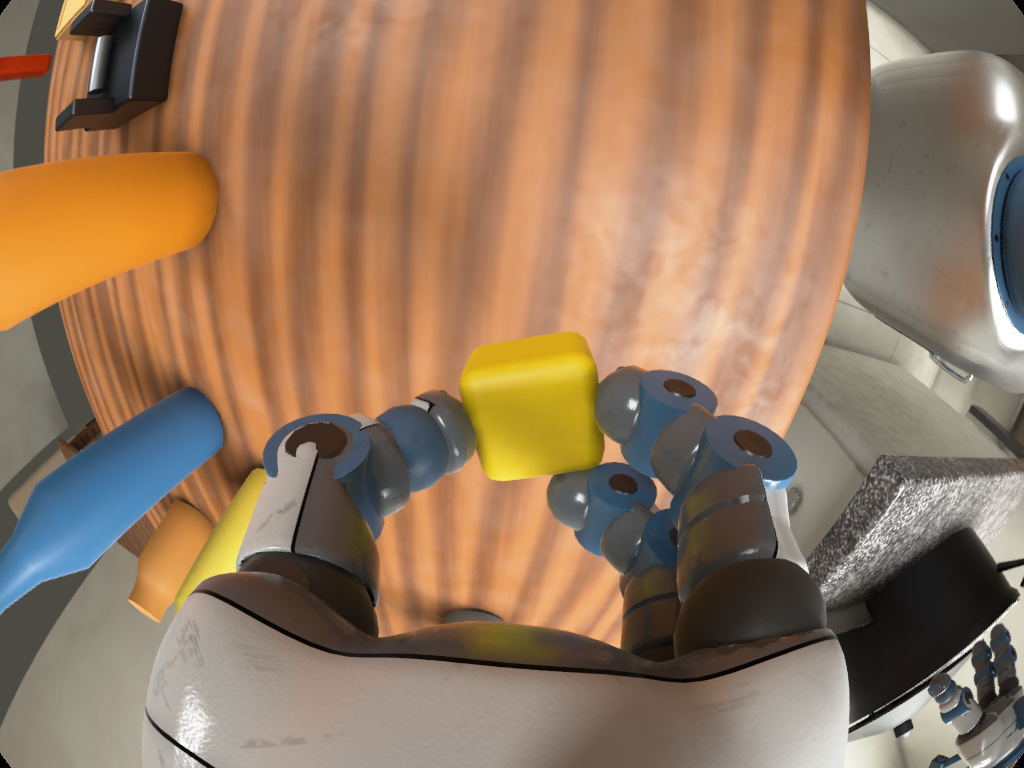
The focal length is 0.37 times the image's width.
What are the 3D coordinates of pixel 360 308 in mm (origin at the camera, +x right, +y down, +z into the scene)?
(-113, -56, 264)

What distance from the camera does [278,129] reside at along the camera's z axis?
19.9 cm

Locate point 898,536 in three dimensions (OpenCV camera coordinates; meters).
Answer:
(0.704, 0.278, 0.393)

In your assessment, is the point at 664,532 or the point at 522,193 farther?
the point at 522,193

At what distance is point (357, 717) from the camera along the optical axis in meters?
0.022

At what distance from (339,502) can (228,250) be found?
1.002ft

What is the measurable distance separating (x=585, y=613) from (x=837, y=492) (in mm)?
622

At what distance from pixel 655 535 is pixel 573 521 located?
0.026m

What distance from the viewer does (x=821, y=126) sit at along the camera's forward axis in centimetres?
16.3

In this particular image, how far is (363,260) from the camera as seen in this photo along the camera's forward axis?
0.808ft

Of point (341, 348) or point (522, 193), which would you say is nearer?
point (522, 193)

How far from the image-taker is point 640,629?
6.6cm

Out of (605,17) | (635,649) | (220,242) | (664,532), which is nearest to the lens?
(635,649)

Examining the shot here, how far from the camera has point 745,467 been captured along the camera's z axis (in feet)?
0.200

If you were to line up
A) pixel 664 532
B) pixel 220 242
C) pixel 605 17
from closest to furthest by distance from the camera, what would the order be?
pixel 664 532, pixel 605 17, pixel 220 242

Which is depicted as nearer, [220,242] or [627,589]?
[627,589]

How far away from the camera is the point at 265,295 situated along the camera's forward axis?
263mm

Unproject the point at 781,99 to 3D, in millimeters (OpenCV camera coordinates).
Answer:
(185, -195, 162)

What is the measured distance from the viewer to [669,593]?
0.230 feet

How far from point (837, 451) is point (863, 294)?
50.1 cm

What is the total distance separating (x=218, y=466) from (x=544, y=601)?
1.482ft

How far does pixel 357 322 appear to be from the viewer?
0.270 meters

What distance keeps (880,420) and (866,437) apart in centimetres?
17.9
